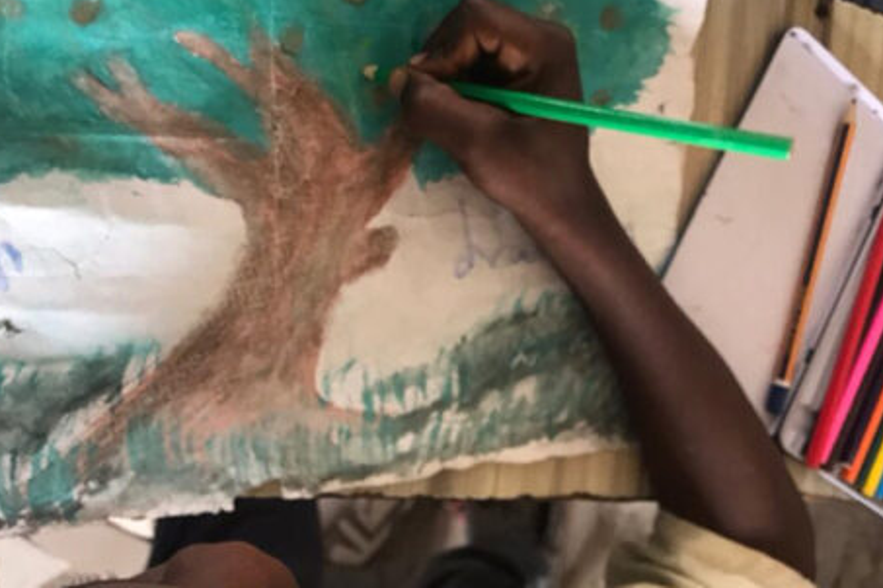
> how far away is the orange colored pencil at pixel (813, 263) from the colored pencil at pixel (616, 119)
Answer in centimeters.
About 20.7 cm
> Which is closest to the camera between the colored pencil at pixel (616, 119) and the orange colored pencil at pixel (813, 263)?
The colored pencil
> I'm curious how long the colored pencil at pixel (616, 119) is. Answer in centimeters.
About 17.8 cm
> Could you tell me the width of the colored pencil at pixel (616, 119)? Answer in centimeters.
About 0.7 cm
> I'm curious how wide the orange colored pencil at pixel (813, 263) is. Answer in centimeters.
About 0.6 cm
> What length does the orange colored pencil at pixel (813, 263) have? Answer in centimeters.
About 16.6 cm
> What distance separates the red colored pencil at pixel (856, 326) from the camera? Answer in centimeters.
About 74.5 cm
